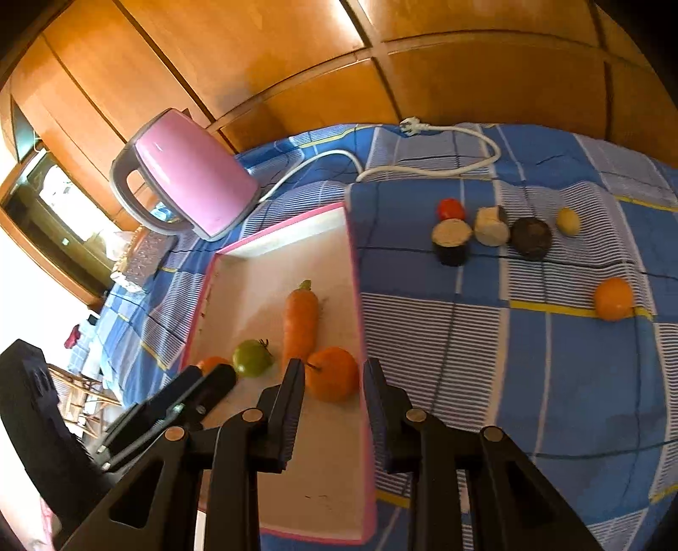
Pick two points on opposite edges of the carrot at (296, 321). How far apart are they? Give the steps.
True size ≈ 2.9 cm
Opposite edges: (283, 321), (319, 322)
Size in the image = √((319 − 283)² + (322 − 321)²) = 36 px
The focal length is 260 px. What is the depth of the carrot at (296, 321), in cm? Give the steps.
Distance from the camera = focal length × true size ÷ size in the image = 260 × 2.9 ÷ 36 = 20.9 cm
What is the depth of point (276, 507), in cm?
14.6
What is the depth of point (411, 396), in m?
0.163
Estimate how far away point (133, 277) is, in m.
0.456
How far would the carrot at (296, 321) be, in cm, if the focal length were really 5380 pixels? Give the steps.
Distance from the camera = focal length × true size ÷ size in the image = 5380 × 2.9 ÷ 36 = 433.4 cm
